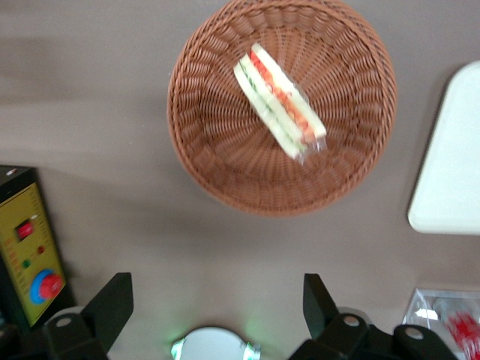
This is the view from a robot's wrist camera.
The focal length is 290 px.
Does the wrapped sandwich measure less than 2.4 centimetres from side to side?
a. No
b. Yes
a.

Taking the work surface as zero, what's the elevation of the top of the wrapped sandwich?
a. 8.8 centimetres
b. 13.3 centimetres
b.

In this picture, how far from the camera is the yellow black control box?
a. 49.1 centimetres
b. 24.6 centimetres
a.

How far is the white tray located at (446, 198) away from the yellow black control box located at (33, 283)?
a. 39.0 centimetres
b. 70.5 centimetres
b.

